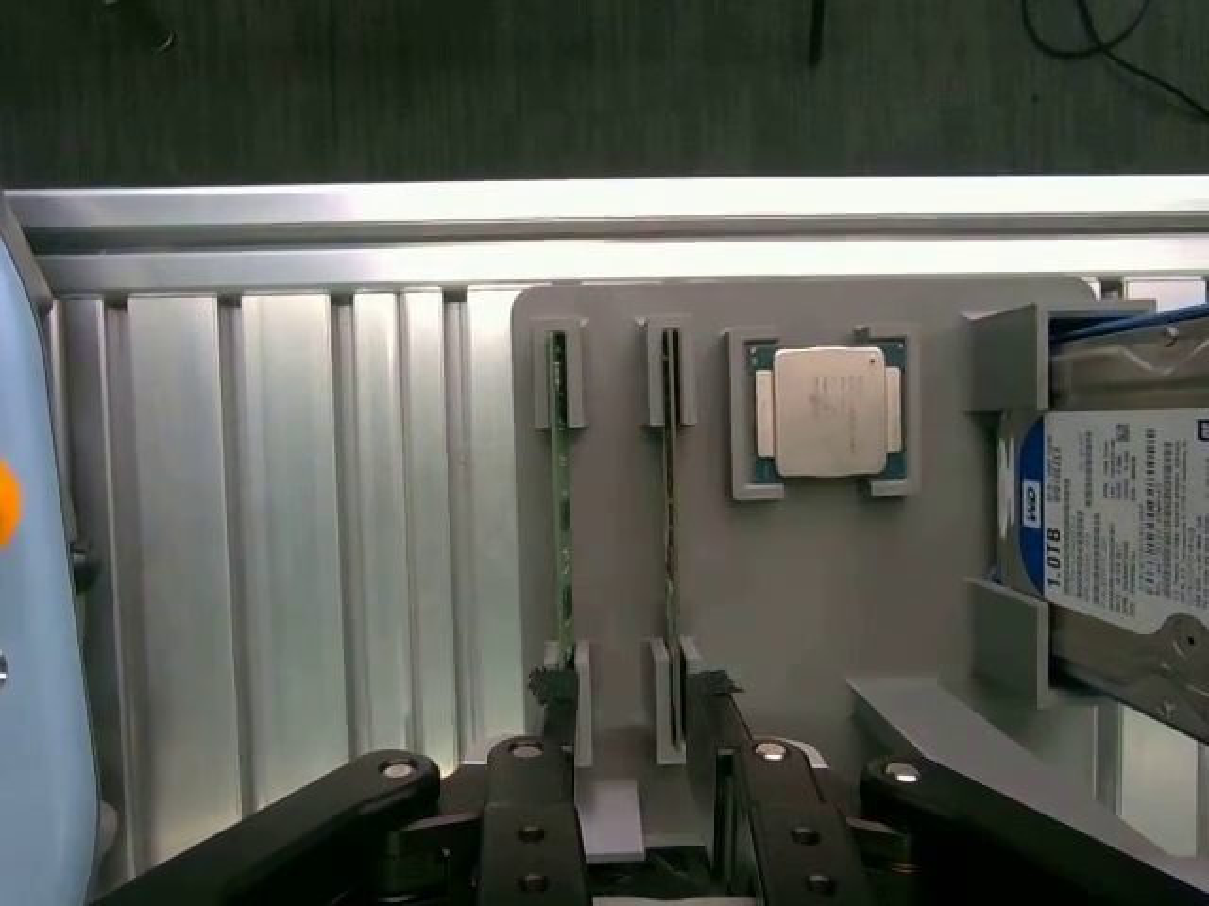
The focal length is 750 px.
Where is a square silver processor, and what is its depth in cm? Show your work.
Position in the image: (828, 387)
Edges: (829, 347), (833, 475)
Size in the image = √((833 - 829)² + (475 - 347)²) = 128 px
Actual size ≈ 4.3 cm
Depth = focal length × actual size / size in the image = 750 × 4.3 / 128 = 25.2 cm
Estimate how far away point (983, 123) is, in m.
1.130
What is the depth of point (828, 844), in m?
0.082
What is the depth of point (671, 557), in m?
0.242
